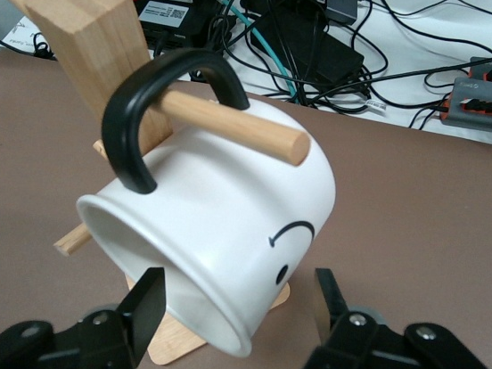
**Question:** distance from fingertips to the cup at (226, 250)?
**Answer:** Around 0.050 m.

